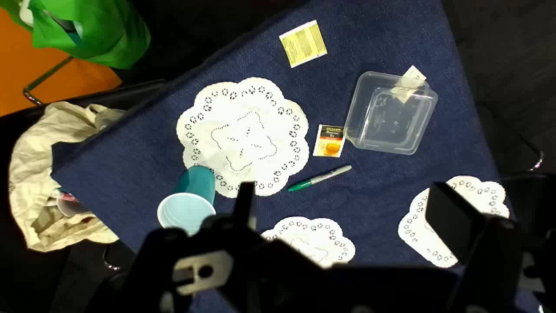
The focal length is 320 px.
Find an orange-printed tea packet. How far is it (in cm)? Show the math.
Position in the image: (329, 141)
Opposite edges: (316, 140), (344, 142)
Size in pixels = √((344 − 316)² + (142 − 140)²) = 28 px
Physical size ≈ 5.5 cm
Distance from the camera = focal length × physical size / size in pixels = 320 × 5.5 / 28 = 62.9 cm
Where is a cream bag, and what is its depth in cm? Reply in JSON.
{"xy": [37, 169], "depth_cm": 72.8}
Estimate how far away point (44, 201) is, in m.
0.755
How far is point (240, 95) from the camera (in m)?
0.555
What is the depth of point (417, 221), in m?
0.720
